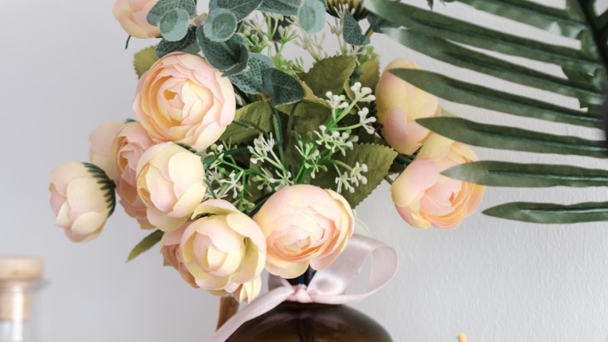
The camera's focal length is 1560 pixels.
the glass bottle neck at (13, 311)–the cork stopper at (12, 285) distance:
1.9 cm
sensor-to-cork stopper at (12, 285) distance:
98.0 cm
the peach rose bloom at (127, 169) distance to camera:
79.3 cm
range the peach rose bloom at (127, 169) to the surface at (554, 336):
24.6 cm
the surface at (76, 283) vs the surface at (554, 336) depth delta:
20.6 cm
